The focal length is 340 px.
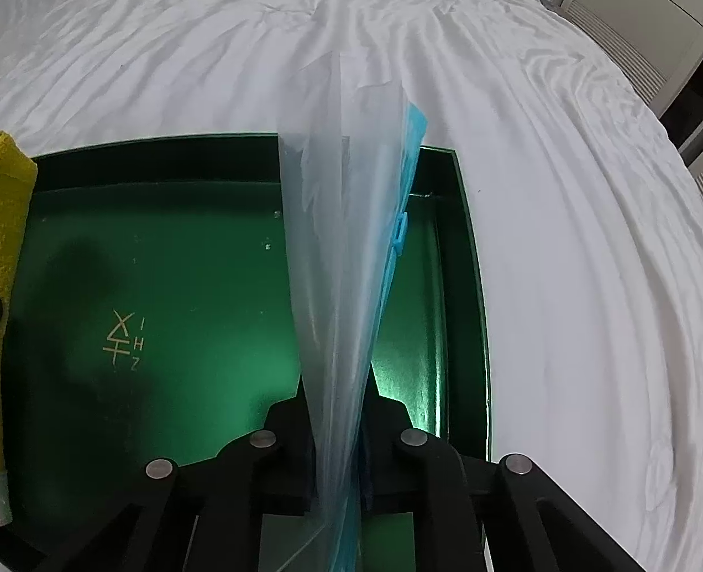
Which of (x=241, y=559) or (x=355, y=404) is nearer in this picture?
(x=241, y=559)

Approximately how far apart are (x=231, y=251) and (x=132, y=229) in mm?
62

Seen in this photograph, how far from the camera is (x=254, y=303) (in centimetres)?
15.4

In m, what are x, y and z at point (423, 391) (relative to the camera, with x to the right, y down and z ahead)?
(0.033, 0.048, 0.149)

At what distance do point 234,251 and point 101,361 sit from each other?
9.0 cm

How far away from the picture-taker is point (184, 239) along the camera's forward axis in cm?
16.1

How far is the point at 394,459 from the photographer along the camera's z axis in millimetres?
75

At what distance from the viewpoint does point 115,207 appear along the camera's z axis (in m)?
0.162

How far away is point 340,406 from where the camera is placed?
0.086m

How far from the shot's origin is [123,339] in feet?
0.455

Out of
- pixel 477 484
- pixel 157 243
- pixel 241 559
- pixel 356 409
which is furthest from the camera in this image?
pixel 157 243

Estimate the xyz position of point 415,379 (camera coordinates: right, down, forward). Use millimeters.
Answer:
(29, 42, 151)

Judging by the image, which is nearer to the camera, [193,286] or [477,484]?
[477,484]

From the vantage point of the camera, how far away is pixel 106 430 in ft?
0.396

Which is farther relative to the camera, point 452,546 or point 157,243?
point 157,243

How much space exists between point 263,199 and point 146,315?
85 mm

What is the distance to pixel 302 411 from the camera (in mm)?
91

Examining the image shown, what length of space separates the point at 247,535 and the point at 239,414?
0.093 metres

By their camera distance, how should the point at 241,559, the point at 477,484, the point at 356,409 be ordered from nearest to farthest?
the point at 241,559 < the point at 477,484 < the point at 356,409

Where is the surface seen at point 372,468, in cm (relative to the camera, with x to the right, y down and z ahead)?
(0.5, 4.3, 7.2)

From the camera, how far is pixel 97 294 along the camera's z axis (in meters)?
0.144

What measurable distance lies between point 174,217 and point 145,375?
0.278 feet

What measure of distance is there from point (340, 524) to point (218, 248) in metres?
0.134
